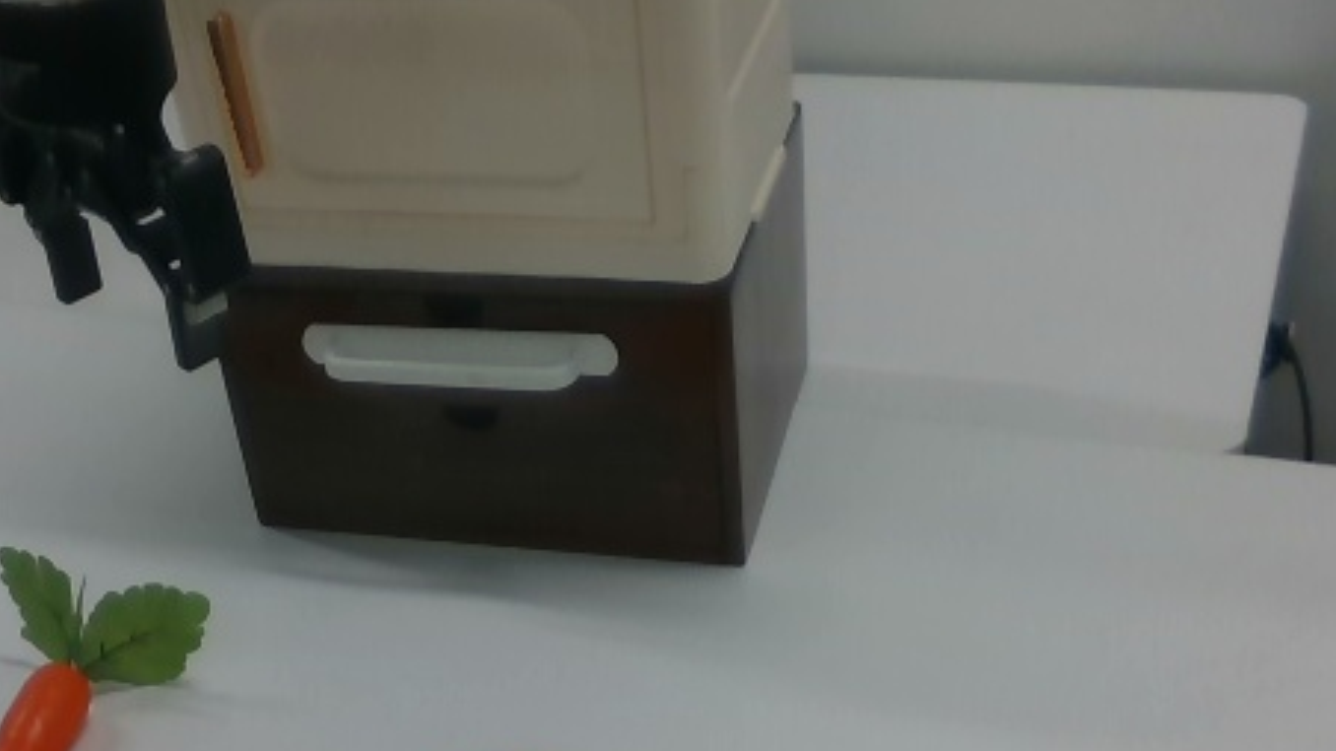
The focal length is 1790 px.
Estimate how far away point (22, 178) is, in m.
0.819
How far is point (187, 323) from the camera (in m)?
0.762
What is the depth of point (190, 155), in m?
0.715
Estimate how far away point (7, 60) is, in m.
0.707
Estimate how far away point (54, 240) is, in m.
0.815
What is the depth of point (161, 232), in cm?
74.7
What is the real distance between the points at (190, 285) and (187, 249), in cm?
1.6
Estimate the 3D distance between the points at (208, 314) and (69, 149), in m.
0.090
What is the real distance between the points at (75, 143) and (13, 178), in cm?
7.0
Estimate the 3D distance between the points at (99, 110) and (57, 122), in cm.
1.7
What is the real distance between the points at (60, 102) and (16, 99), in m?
0.020
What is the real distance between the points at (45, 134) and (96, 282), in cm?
9.4
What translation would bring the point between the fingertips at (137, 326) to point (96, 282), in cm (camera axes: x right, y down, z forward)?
-2.5, -2.3, 2.9
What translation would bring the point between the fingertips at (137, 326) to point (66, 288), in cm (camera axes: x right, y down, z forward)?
-3.6, -1.9, 1.8
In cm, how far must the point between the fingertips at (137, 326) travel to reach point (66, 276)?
4.6
